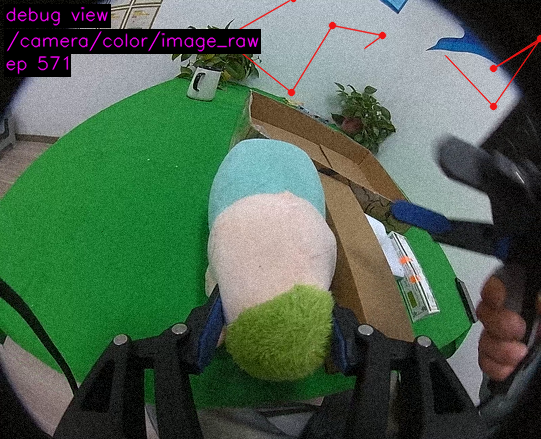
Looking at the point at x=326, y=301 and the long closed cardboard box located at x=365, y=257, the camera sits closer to the point at x=326, y=301.
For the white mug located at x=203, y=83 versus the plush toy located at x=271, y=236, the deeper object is the white mug.
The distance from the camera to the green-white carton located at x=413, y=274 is 30 centimetres.
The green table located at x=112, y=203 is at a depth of 18 centimetres.
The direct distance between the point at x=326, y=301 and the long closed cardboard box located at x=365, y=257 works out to 14 centimetres.
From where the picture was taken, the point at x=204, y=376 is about 13 centimetres away.
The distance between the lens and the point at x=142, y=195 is 21 centimetres.
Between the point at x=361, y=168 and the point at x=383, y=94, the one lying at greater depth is the point at x=383, y=94.
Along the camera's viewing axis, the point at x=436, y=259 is 54 centimetres out.
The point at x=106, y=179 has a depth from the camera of 19 centimetres.
